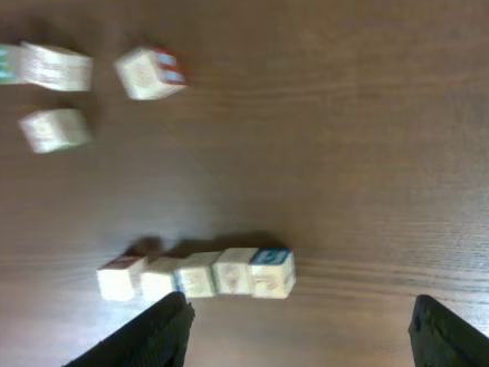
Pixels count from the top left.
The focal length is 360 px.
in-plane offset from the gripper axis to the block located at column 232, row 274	left: 5.6 cm; down: 12.7 cm
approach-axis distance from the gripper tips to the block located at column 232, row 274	17.0 cm
